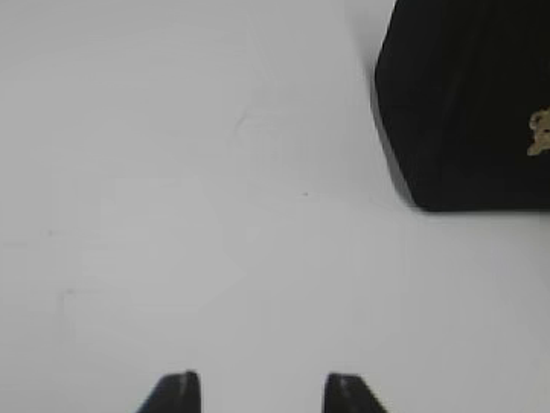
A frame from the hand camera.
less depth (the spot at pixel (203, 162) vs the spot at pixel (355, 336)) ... The spot at pixel (355, 336).
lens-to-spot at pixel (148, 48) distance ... 553 mm.
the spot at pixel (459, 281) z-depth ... 410 mm.
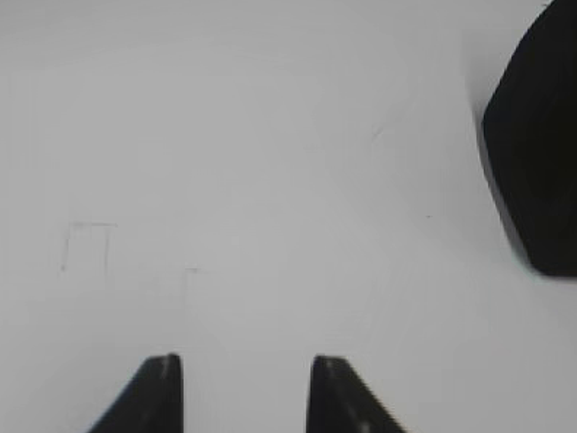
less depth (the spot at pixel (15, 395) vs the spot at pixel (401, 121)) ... The spot at pixel (15, 395).
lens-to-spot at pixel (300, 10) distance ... 598 mm.
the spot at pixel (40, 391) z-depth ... 346 mm.
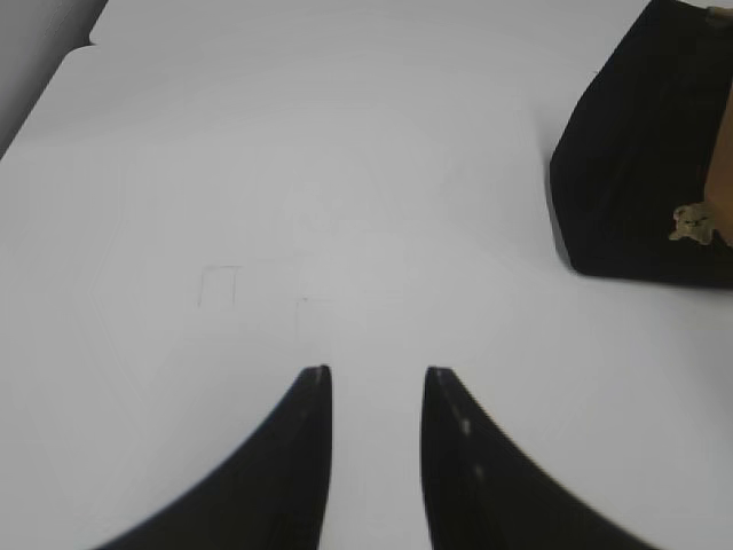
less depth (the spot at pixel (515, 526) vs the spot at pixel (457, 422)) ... The spot at pixel (515, 526).
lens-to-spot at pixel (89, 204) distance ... 472 mm.
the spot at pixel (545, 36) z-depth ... 701 mm.
